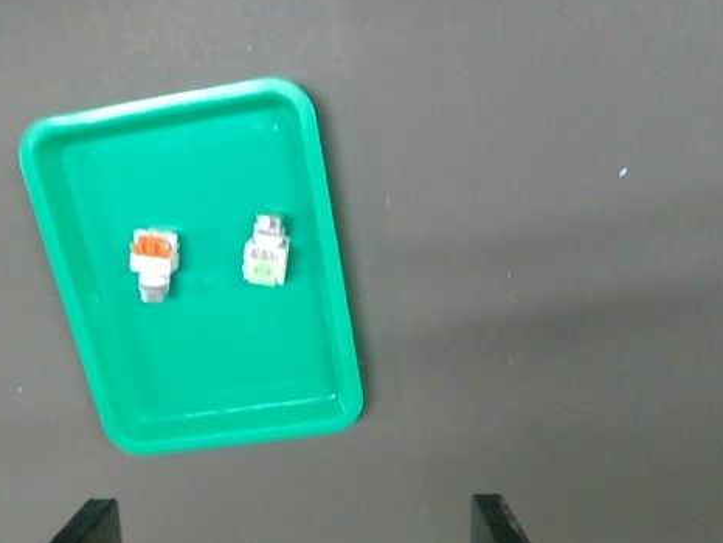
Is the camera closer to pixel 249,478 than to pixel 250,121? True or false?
false
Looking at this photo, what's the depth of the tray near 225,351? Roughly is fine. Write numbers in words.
fifty-nine centimetres
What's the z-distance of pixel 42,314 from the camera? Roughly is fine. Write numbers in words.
fifty-eight centimetres
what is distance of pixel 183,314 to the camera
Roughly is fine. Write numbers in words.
fifty-eight centimetres
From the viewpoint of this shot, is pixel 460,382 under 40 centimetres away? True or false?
false
